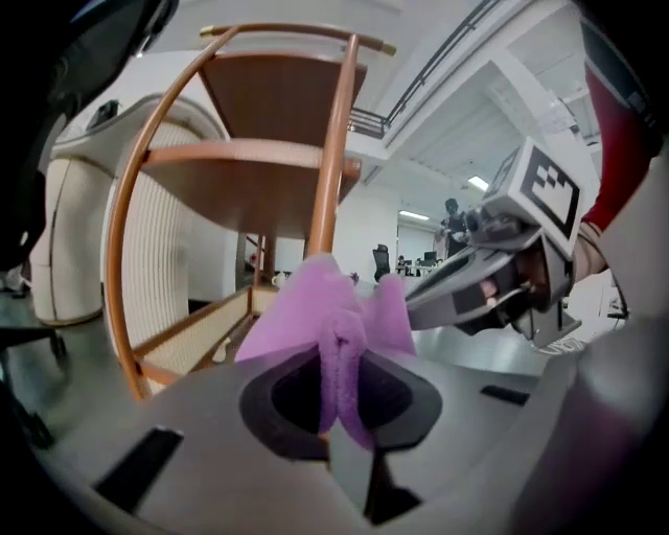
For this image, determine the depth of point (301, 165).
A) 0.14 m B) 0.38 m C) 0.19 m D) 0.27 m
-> A) 0.14 m
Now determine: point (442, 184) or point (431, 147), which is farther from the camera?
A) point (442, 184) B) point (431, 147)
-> A) point (442, 184)
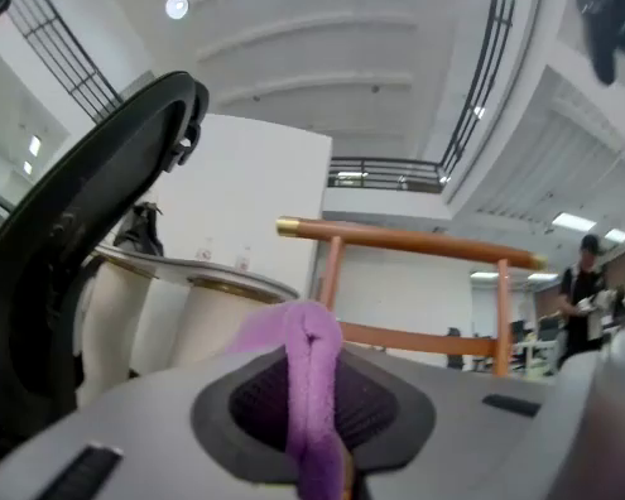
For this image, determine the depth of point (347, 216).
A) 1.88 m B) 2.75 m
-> B) 2.75 m
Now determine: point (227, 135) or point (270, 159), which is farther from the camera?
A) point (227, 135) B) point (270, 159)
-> A) point (227, 135)
